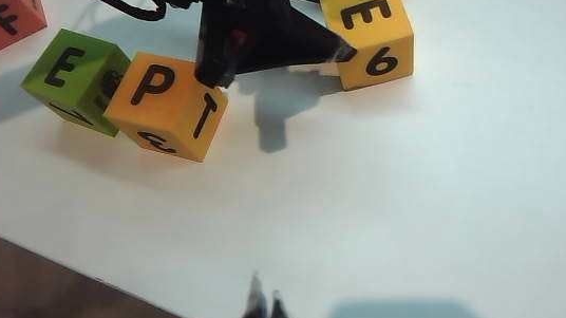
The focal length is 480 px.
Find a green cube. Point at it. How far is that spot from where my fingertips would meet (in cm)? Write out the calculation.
Where the fingertips would meet: at (267, 307), depth ≈ 9.6 cm
Green cube: at (75, 77), depth ≈ 32.1 cm
Forward = object depth − fingertip depth = 32.1 − 9.6 = 22.5 cm
Right of the fingertips ≈ -14.9 cm
Down from the fingertips ≈ -6.6 cm
Distance = √(forward² + right² + down²) = √(22.5² + (-14.9)² + (-6.6)²) = 27.8 cm
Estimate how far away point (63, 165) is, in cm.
35.0
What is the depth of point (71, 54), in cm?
33.2
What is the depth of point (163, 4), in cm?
27.0
